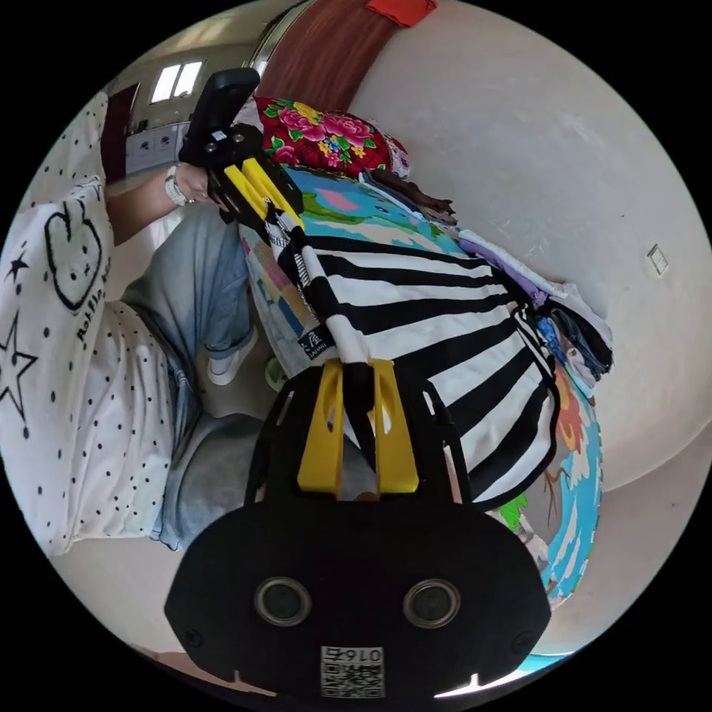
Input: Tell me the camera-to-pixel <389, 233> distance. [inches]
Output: around 17.2 in
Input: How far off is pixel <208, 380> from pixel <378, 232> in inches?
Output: around 28.7 in
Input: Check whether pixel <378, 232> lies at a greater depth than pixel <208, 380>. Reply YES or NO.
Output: NO
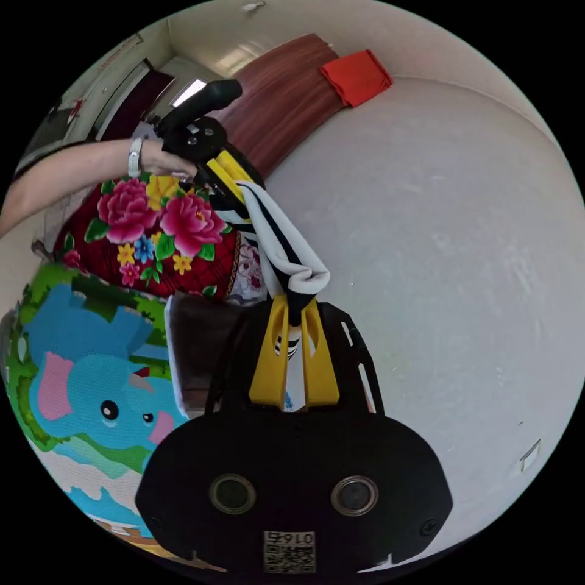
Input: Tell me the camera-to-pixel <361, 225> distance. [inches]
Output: around 23.1 in
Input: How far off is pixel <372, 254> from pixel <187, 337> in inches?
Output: around 25.1 in
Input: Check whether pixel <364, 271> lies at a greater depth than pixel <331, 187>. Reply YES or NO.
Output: NO
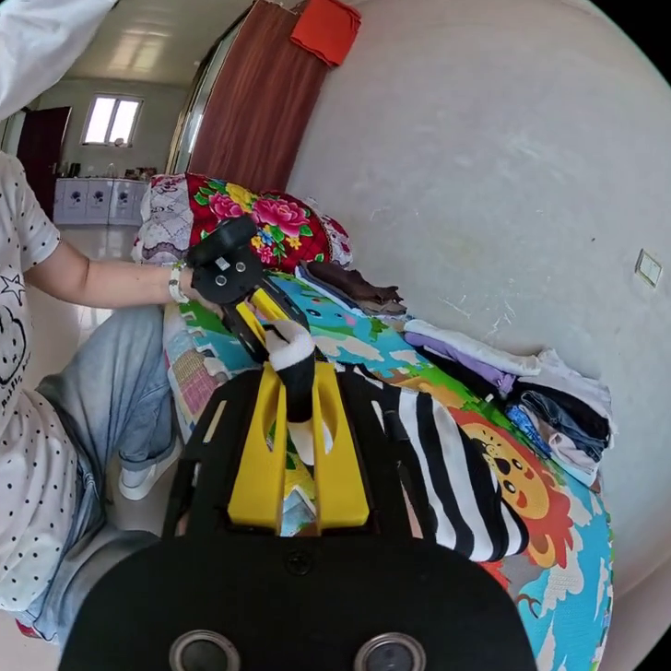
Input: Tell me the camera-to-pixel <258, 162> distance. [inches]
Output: around 57.5 in
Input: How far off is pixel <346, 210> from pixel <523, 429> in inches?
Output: around 52.7 in
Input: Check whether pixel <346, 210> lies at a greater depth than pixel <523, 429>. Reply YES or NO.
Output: YES
